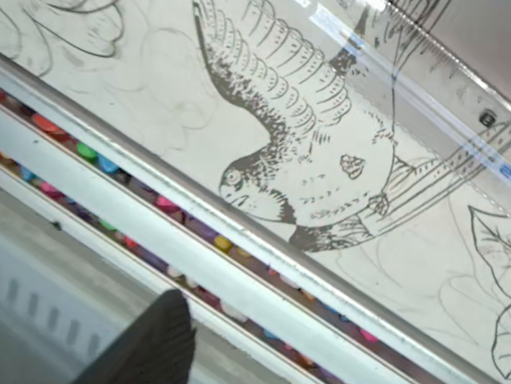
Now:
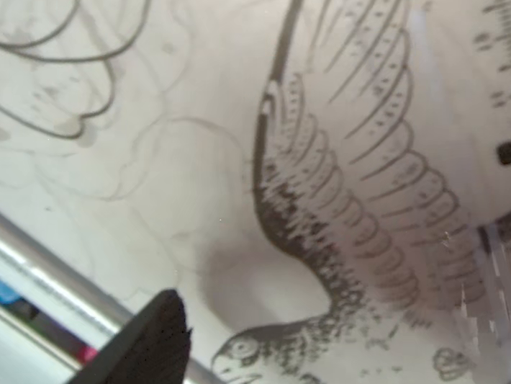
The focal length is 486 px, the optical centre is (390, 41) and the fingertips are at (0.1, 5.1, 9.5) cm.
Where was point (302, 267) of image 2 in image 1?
[246, 112]
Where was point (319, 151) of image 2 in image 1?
[231, 32]
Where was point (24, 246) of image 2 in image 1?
[107, 130]
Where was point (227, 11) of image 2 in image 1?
out of view
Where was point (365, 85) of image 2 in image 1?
out of view
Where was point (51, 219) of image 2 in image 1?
[115, 110]
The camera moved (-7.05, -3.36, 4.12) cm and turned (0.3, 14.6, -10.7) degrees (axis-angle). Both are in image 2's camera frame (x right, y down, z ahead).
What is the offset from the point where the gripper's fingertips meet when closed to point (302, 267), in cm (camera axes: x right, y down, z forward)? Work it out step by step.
Match in image 1: (246, 112)
Lens distortion: small
Corrected for the turn = (246, 112) rotated by (-0.3, -14.6, 10.7) degrees = (84, 80)
Parallax in x = 84 − 302 = -218 px
Pixels from centre = 84 − 390 = -306 px
Depth = (focal length × move right − pixels from centre × move ahead) / parallax = (486 × (-7.05) − (-306) × 4.12) / (-218) = (-3426.3 − (-1260.72)) / (-218) = -2165.58 / (-218) = 9.9 cm
Right of the camera ≈ -1.8 cm
Down from the camera ≈ 4.3 cm
From the fingertips = (right, down, depth) − fingertips = (-1.8, 4.3, 9.9) − (0.1, 5.1, 9.5) = (-1.9, -0.8, 0.4) cm
Between the fingers? maybe
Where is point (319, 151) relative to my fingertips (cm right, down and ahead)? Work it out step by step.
Match in image 1: (231, 32)
Lens distortion: small
Corrected for the turn = (231, 32) rotated by (-0.3, -14.6, 10.7) degrees = (84, -12)
Parallax in x = 84 − 319 = -235 px
Pixels from centre = 84 − 390 = -306 px
Depth = (focal length × move right − pixels from centre × move ahead) / parallax = (486 × (-7.05) − (-306) × 4.12) / (-235) = (-3426.3 − (-1260.72)) / (-235) = -2165.58 / (-235) = 9.2 cm
Right of the camera ≈ -1.3 cm
Down from the camera ≈ 1.9 cm
From the fingertips = (right, down, depth) − fingertips = (-1.3, 1.9, 9.2) − (0.1, 5.1, 9.5) = (-1.4, -3.2, -0.3) cm
Between the fingers? no
